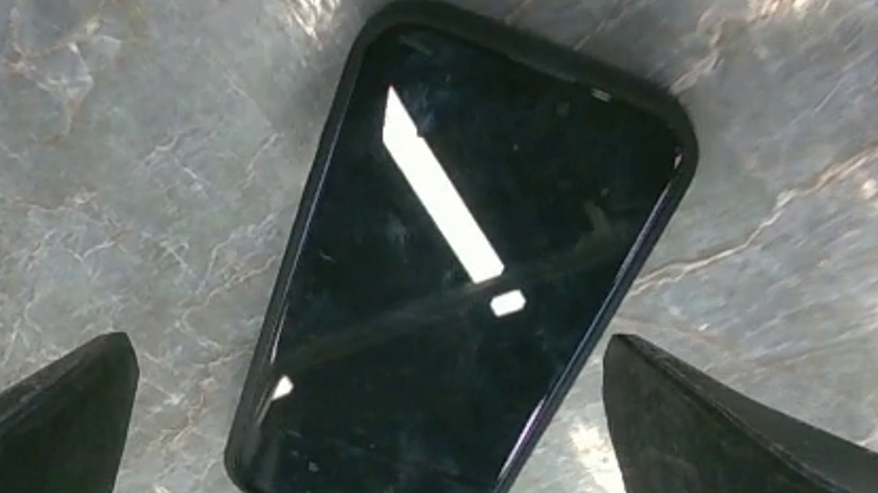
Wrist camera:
Could you estimate how far the black phone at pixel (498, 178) is from the fingertips of the gripper?
roughly 0.052 meters
